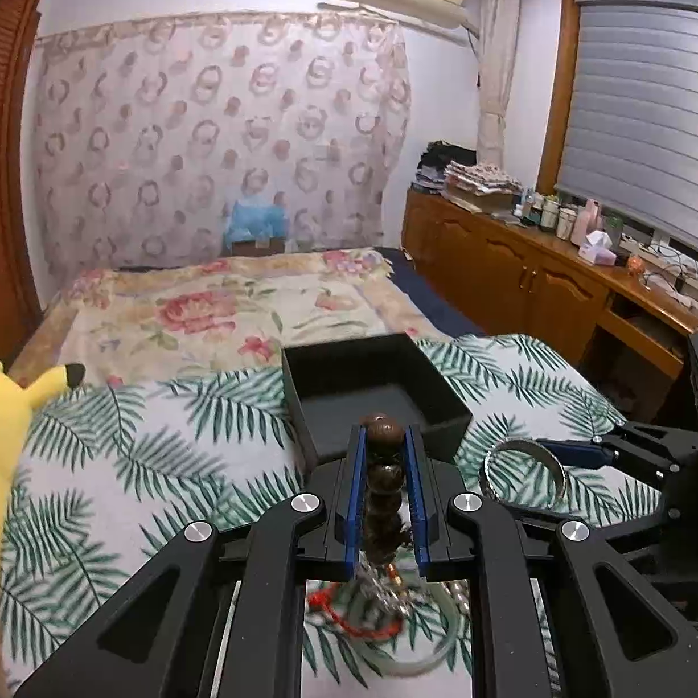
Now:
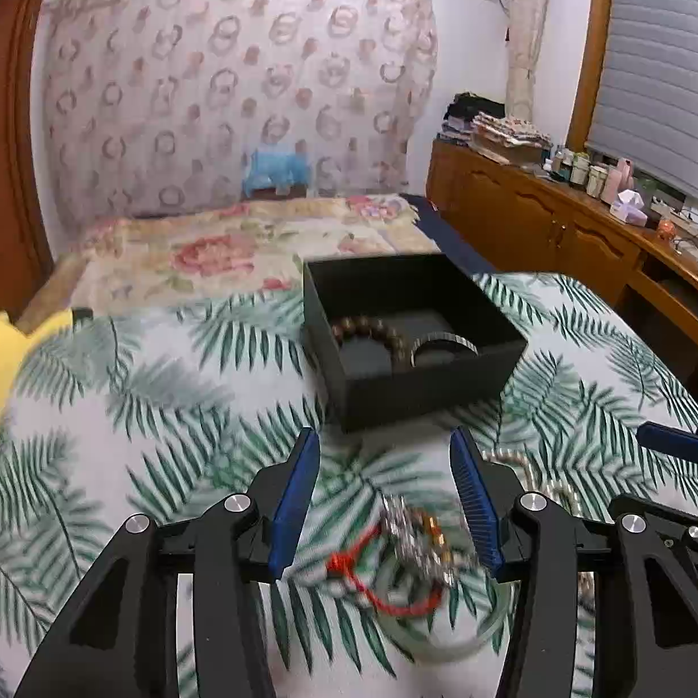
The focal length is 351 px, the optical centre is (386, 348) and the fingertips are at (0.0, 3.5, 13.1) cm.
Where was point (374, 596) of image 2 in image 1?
[347, 624]
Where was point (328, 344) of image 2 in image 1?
[302, 424]
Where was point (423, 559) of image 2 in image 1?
[384, 595]
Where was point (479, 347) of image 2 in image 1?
[430, 424]
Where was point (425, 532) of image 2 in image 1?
[385, 574]
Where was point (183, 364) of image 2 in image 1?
[181, 436]
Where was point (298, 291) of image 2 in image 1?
[277, 368]
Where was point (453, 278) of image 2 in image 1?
[413, 358]
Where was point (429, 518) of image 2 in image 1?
[389, 564]
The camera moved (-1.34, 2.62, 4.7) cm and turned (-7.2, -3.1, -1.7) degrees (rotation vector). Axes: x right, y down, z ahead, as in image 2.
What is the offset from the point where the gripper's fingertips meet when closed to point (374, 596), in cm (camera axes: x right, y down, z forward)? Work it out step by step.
Match in image 1: (347, 624)
Lens distortion: too large to triangulate
Estimated depth ≈ 13.6 cm
Right of the camera ≈ -0.6 cm
Down from the camera ≈ 11.8 cm
Offset = (right, down, depth) − fingertips = (-0.6, 11.8, 13.6) − (0.0, 3.5, 13.1) = (-0.6, 8.3, 0.5) cm
Is that point where the fingertips would close? no
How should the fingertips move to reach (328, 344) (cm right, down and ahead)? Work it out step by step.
Match in image 1: (302, 424)
Lens distortion: too large to triangulate
Estimated depth ≈ 21.5 cm
Right of the camera = (x − centre x) × depth ÷ focal length = (328 − 386) × 21.5 ÷ 351 = -3.6 cm
Down from the camera = (y − centre y) × depth ÷ focal length = (344 − 348) × 21.5 ÷ 351 = -0.2 cm
Offset = (right, down, depth) − fingertips = (-3.6, -0.2, 21.5) − (0.0, 3.5, 13.1) = (-3.6, -3.7, 8.4) cm
Is that point where the fingertips would close? no
